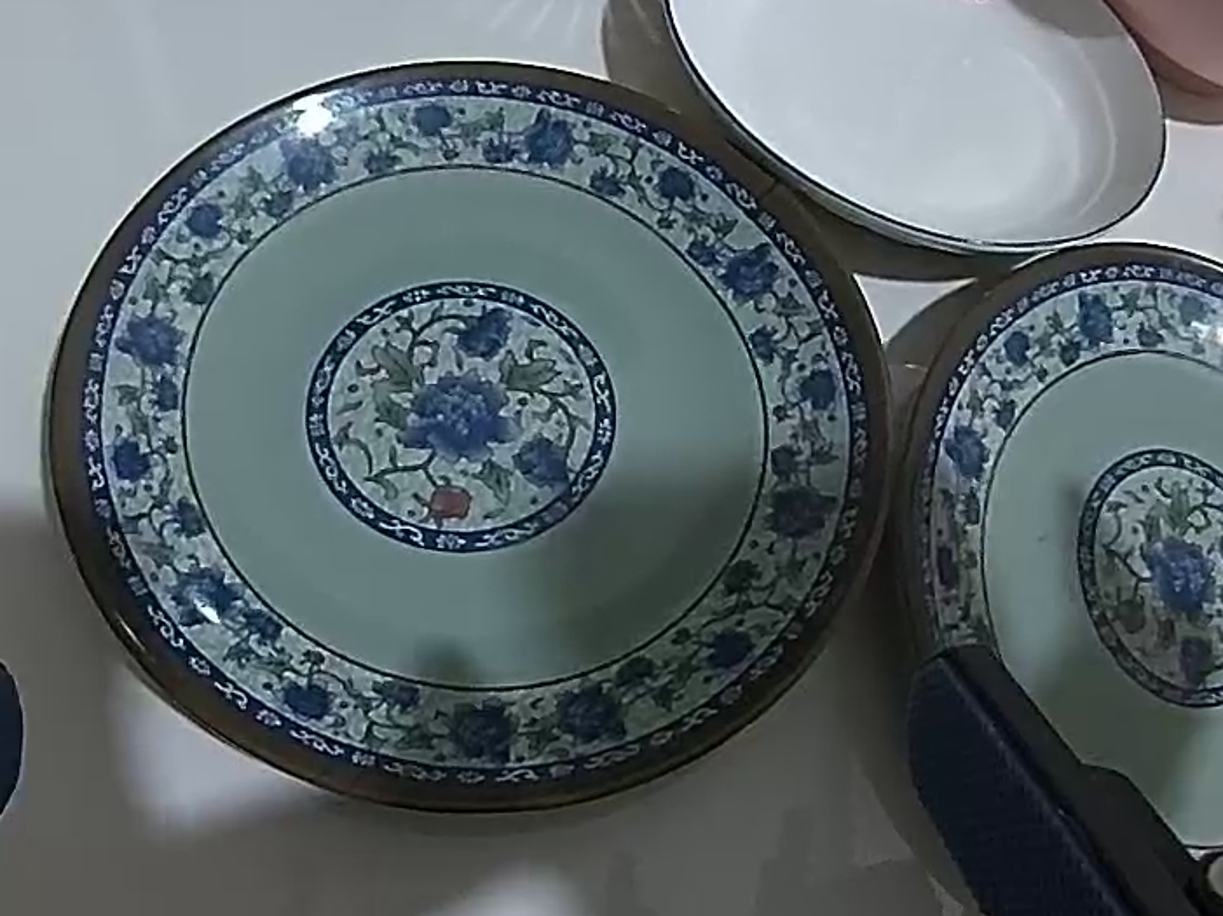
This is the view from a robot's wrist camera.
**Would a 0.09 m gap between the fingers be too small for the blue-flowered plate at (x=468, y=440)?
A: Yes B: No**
A

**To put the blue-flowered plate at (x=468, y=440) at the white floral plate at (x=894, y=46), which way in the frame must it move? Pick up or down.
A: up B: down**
A

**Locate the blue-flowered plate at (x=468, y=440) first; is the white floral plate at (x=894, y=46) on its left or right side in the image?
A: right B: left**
A

